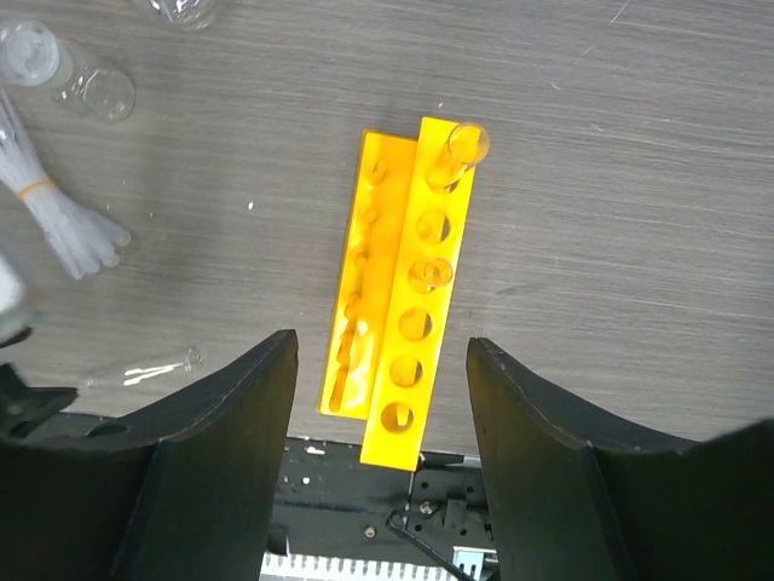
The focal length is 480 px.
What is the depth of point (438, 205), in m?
0.30
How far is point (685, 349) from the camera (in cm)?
41.2
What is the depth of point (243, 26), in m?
0.37
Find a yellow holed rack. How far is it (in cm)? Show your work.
Pixel: (406, 224)
Endpoints: (368, 462), (425, 117)
Size in pixels = √((425 − 368)² + (462 − 117)²) = 350 px
Physical size ≈ 22.6 cm
Depth = focal length × physical size ÷ size in pixels = 480 × 22.6 ÷ 350 = 31.0 cm
